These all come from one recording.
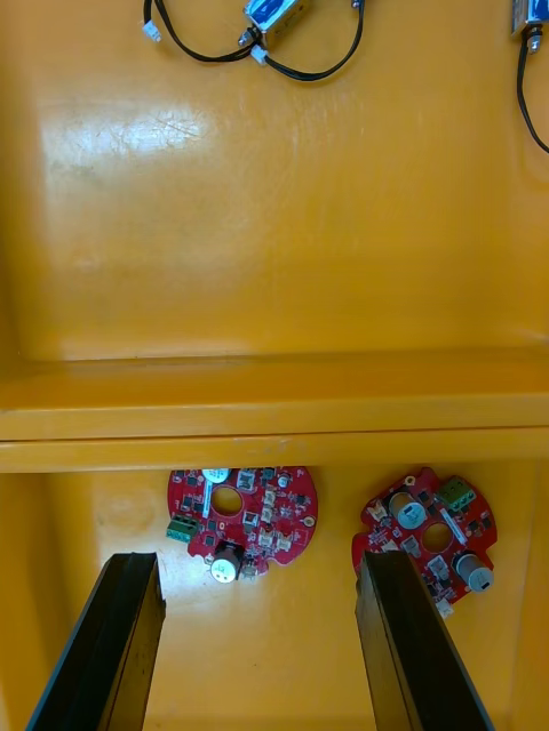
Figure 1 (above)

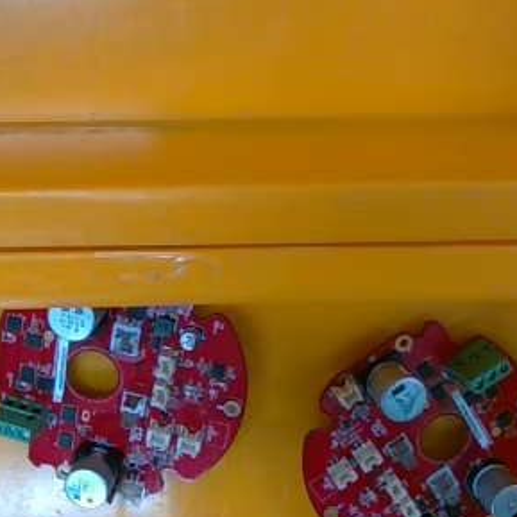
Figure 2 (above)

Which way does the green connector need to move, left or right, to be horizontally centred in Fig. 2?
left

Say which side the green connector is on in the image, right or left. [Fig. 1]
left

